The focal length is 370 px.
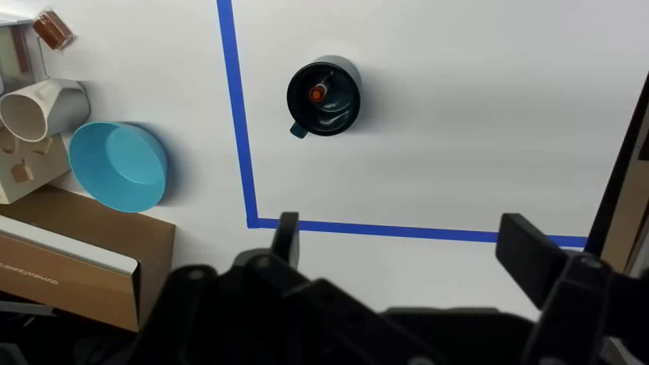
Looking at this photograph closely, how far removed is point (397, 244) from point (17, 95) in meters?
0.68

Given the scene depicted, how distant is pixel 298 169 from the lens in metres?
0.68

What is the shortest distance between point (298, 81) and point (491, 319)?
46.0cm

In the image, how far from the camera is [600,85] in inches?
21.31

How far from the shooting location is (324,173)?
0.68 metres

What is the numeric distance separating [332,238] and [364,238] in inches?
2.51

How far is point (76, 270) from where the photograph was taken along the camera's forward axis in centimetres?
68.1

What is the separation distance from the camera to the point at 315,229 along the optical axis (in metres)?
0.74

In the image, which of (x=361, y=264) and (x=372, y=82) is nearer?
(x=372, y=82)

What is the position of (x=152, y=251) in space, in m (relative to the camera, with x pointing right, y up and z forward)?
(-0.336, -0.131, 0.719)

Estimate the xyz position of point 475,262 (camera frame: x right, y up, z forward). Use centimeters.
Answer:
(28.9, -15.3, 72.1)

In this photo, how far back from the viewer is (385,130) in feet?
2.04

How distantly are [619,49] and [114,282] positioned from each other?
887mm

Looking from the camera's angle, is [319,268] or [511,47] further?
[319,268]

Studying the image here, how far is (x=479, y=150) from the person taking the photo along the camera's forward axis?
2.022 feet

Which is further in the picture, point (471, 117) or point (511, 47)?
point (471, 117)

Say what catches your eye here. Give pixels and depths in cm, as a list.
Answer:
- counter (456,167): 63.5 cm

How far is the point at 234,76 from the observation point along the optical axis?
61.4 cm
